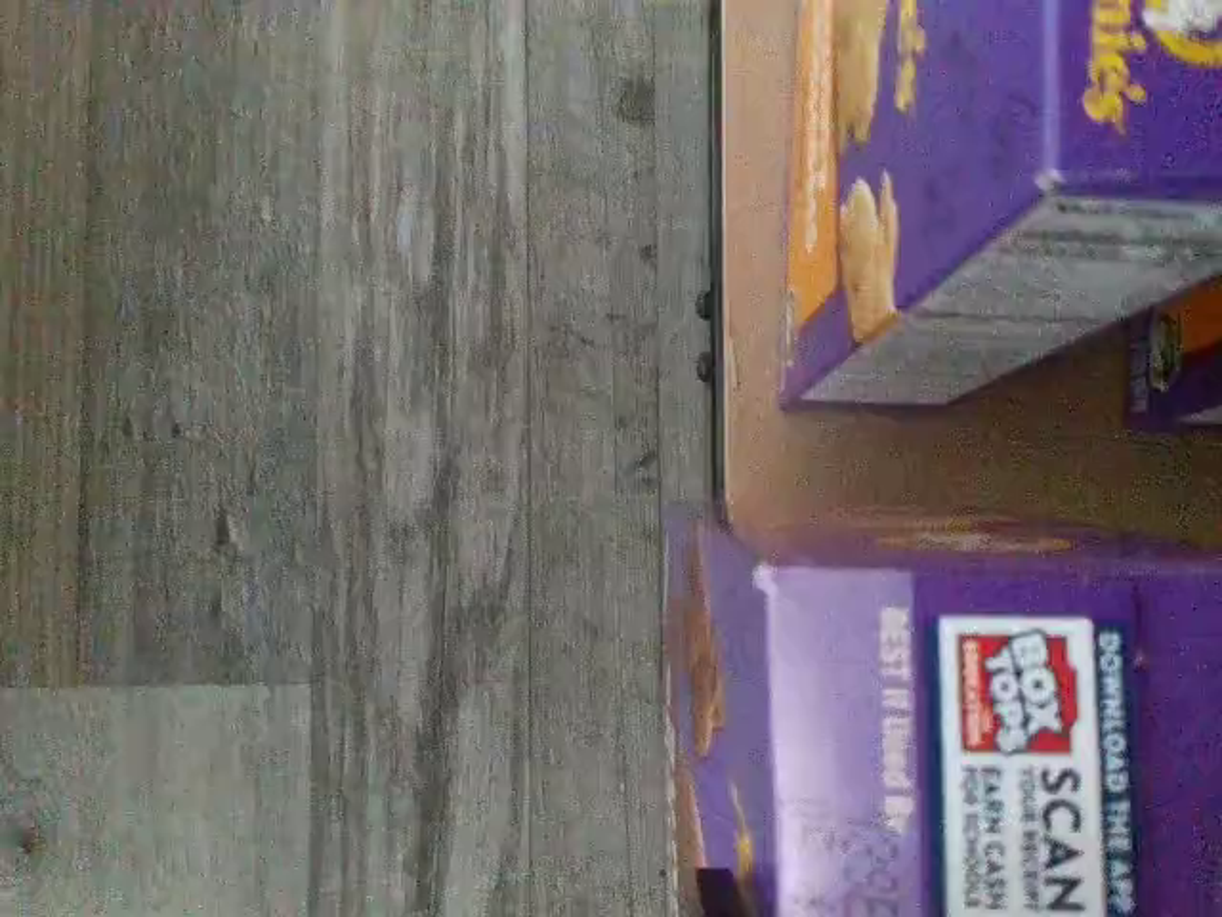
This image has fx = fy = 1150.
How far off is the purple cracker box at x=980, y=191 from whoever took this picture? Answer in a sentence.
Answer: The z-distance from the camera to the purple cracker box at x=980, y=191 is 17.3 cm.
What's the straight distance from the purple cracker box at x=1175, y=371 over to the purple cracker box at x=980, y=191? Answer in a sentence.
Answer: The actual distance between the purple cracker box at x=1175, y=371 and the purple cracker box at x=980, y=191 is close to 18.2 cm.
